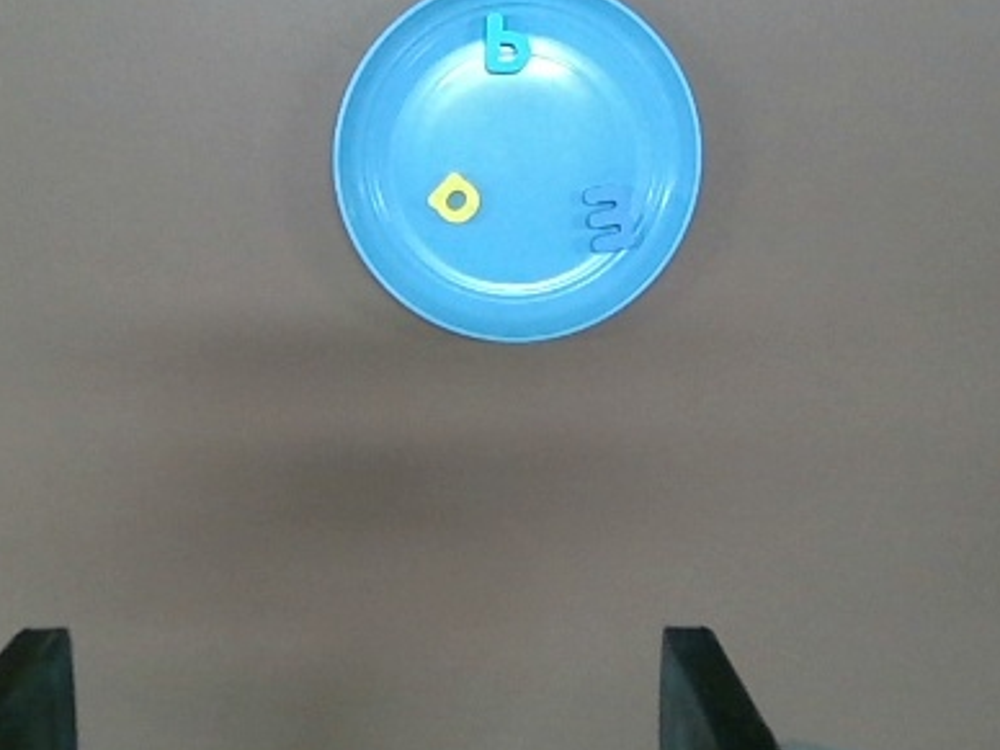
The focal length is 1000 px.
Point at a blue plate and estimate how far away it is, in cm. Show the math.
Location: (527, 122)
Edge pixels: (333, 157), (702, 157)
Apparent span = 702 - 333 = 369 px
True span ≈ 19.6 cm
Distance = focal length · true span / apparent span = 1000 · 19.6 / 369 = 53.1 cm
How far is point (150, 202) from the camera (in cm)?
56.1
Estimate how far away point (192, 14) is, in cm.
54.4
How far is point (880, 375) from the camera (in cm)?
57.9
